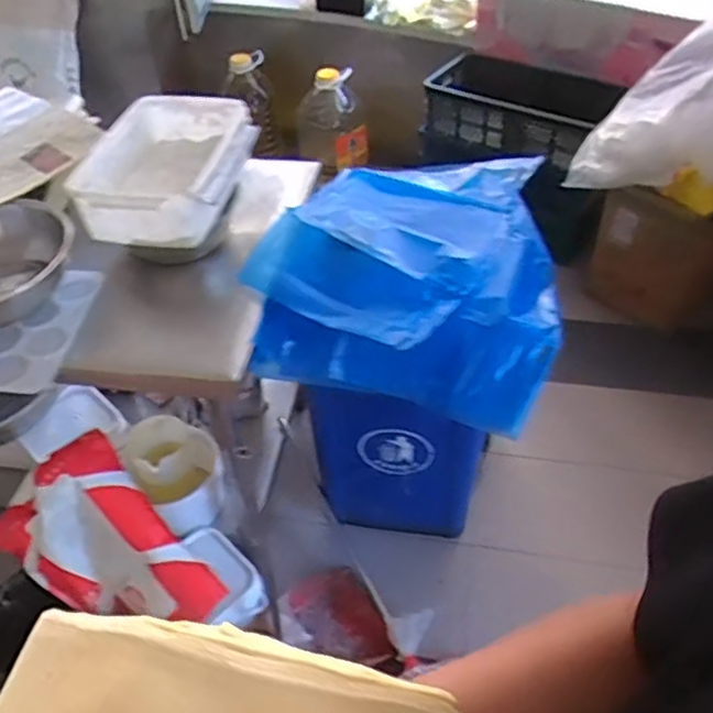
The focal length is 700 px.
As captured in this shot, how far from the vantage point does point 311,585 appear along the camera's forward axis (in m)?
1.832

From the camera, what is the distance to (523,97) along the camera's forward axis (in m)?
2.561

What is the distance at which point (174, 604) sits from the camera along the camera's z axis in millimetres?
1259

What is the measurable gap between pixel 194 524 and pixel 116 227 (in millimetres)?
746

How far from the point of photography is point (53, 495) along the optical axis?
126.7cm

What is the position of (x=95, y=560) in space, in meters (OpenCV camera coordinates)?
(-0.488, 0.381, 1.300)

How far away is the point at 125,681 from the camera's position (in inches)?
14.66

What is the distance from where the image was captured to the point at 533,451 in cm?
207.3

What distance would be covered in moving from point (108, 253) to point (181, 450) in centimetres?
48.3

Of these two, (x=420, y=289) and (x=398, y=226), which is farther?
(x=398, y=226)

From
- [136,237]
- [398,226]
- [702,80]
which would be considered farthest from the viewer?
[702,80]

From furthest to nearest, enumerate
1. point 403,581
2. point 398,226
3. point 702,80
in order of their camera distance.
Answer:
point 702,80 > point 403,581 > point 398,226

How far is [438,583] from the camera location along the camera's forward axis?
1.878 m

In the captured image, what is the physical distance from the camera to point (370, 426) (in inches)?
61.28

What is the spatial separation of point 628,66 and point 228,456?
2.054 meters

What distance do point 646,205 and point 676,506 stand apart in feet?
6.648

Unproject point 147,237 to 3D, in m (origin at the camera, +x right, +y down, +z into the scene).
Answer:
(-0.372, -0.213, 1.243)

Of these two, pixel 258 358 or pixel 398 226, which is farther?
pixel 398 226

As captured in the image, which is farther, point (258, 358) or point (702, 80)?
point (702, 80)

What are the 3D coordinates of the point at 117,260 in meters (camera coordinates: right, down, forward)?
(-0.462, -0.186, 1.343)

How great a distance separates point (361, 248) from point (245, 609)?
2.745 feet

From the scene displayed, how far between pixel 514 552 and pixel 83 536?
1.110m

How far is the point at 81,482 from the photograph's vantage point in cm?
127.2
